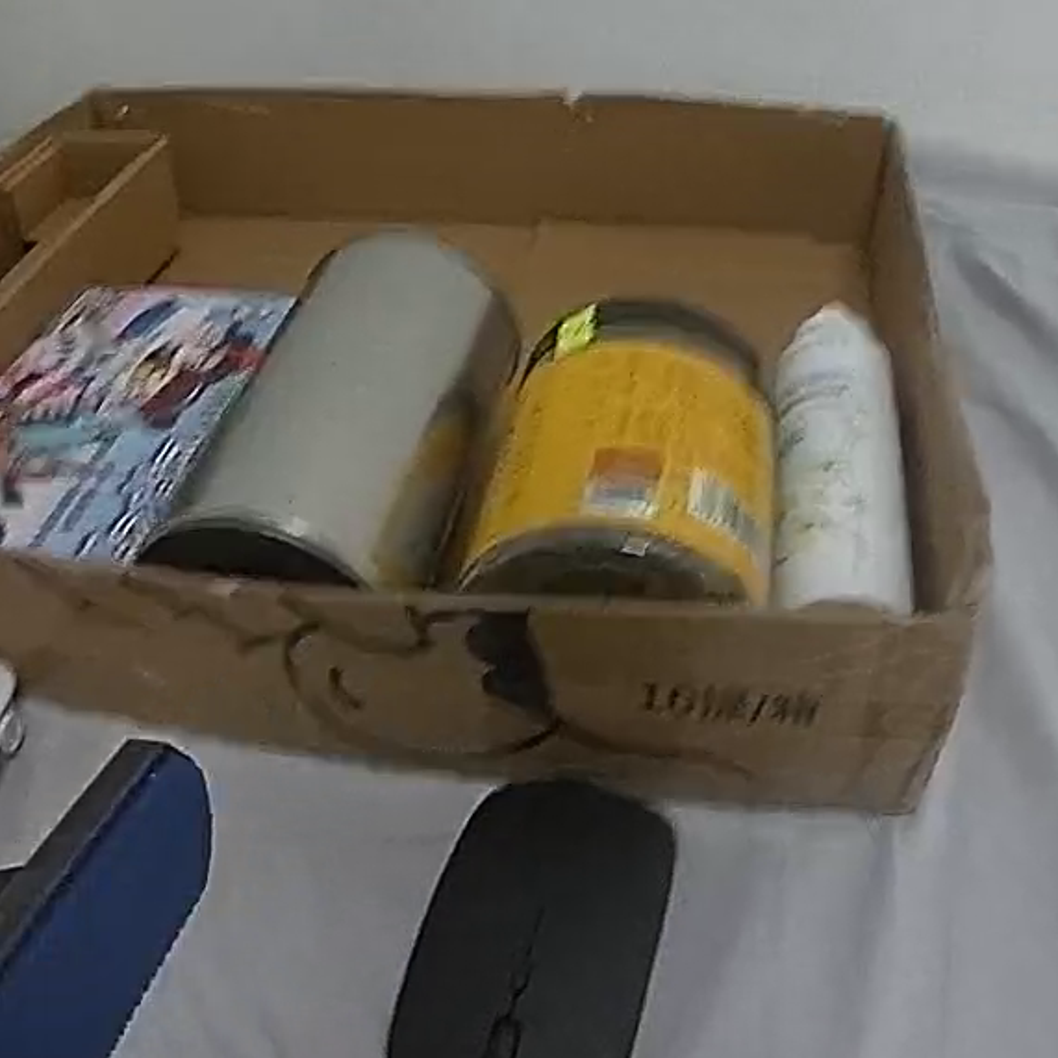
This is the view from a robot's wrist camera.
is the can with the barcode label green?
No, the label with the barcode is yellow-orange.

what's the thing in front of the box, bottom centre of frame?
a black computer mouse

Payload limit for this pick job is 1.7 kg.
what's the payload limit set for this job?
The payload limit is 1.7 kg.

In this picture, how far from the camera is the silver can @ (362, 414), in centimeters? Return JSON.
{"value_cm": 29.2}

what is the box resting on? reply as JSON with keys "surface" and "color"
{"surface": "cloth", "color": "white"}

